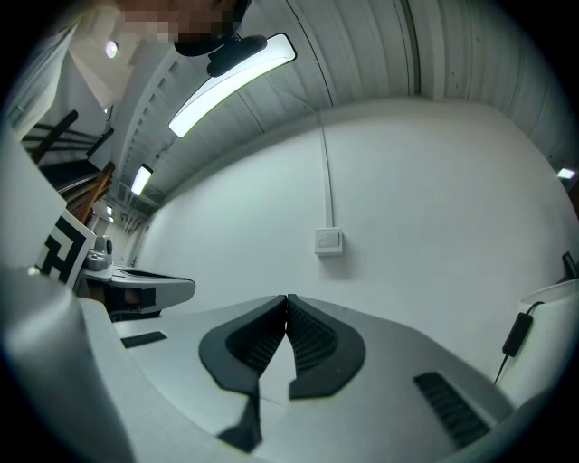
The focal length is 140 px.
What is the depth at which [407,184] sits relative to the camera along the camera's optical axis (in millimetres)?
405

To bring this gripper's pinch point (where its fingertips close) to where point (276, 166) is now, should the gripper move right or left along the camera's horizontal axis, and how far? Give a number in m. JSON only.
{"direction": "left", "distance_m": 0.076}

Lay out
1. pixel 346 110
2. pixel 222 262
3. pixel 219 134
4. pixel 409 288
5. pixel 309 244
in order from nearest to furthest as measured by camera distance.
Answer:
pixel 409 288, pixel 309 244, pixel 222 262, pixel 346 110, pixel 219 134

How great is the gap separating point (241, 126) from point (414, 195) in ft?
4.982

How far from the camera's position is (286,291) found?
44.5 centimetres

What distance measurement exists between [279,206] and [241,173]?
22.04 inches

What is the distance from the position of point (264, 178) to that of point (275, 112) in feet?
2.605

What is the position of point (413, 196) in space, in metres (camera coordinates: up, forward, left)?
(0.119, 0.380, -0.438)

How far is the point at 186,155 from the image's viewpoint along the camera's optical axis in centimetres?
145.2

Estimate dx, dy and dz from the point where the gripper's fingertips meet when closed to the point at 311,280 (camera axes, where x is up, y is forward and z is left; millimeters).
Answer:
(-111, 319, -77)

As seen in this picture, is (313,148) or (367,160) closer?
(367,160)

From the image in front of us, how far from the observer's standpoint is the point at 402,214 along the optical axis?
37.9cm

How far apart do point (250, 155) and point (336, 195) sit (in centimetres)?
87.5

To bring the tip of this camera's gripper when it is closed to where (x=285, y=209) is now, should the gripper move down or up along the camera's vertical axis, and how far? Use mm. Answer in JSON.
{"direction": "up", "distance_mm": 146}

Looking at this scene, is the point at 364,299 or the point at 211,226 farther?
the point at 211,226

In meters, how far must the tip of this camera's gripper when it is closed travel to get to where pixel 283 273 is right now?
0.387

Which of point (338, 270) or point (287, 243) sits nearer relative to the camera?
point (338, 270)

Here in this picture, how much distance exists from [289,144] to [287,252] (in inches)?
29.96

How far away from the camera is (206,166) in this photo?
60.68 inches

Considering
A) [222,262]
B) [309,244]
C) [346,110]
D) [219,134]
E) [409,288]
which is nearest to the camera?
[409,288]

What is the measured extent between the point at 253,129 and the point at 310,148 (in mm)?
856

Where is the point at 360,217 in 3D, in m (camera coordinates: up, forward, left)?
(0.044, 0.442, -0.243)

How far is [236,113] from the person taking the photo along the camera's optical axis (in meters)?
1.016

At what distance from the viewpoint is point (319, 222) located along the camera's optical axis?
1.646 ft

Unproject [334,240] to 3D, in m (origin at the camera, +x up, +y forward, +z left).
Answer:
(-0.030, 0.405, -0.135)

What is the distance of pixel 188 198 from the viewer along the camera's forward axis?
133.4 centimetres

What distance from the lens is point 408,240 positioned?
1.121 feet
